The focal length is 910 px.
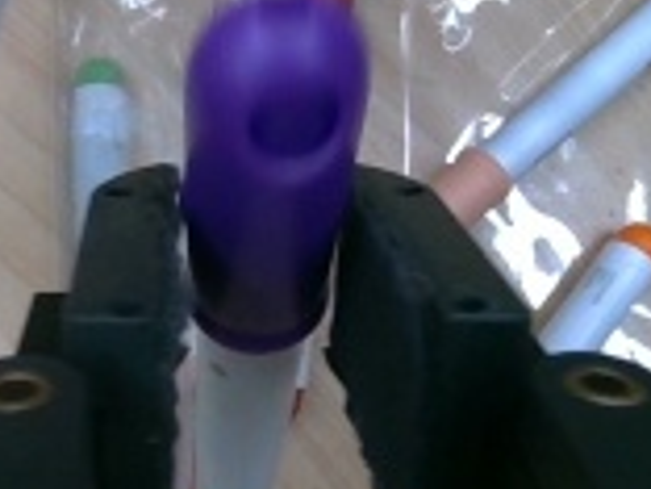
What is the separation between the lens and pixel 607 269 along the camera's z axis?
269 millimetres

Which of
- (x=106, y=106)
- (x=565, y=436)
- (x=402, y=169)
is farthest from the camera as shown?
(x=402, y=169)

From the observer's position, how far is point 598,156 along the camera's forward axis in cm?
28.0

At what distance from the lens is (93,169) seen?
9.32 inches

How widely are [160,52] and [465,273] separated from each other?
0.19 meters

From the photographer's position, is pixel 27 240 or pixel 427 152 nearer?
pixel 27 240

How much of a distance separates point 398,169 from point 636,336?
0.08 m

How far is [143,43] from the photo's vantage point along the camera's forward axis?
0.26 m

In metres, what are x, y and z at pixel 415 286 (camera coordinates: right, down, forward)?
(0.008, 0.004, 0.083)

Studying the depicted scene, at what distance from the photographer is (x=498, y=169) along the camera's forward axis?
0.27m

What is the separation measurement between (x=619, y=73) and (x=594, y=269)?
5.8cm

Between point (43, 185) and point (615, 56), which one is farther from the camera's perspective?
point (615, 56)

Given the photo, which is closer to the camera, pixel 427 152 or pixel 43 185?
pixel 43 185

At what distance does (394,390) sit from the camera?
0.276 feet

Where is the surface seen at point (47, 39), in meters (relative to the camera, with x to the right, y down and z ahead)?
(-0.081, -0.060, 0.254)

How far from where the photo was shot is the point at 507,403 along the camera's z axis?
80 mm

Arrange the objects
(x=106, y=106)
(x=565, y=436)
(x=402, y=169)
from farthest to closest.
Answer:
1. (x=402, y=169)
2. (x=106, y=106)
3. (x=565, y=436)

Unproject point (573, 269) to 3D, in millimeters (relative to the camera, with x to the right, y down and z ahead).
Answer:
(69, 6, 274)

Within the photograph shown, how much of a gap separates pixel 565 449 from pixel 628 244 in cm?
21.5

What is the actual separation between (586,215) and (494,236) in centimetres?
2.8

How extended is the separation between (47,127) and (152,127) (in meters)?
0.03

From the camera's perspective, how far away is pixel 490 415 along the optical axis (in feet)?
0.26

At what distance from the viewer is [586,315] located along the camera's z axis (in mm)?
264
